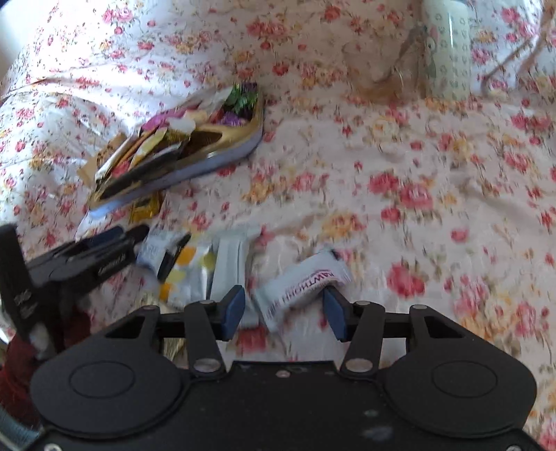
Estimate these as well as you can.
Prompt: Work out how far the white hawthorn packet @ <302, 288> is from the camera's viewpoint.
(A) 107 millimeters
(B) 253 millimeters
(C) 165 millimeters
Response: (C) 165 millimeters

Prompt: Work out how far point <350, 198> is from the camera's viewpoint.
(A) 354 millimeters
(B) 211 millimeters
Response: (B) 211 millimeters

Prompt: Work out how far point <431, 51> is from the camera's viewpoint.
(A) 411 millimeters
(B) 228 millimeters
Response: (B) 228 millimeters

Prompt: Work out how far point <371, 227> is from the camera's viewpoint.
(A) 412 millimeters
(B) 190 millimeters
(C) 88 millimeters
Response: (B) 190 millimeters

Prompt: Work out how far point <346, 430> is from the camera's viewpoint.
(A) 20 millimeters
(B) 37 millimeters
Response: (B) 37 millimeters

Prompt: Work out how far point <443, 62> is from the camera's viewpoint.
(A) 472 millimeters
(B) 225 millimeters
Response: (B) 225 millimeters

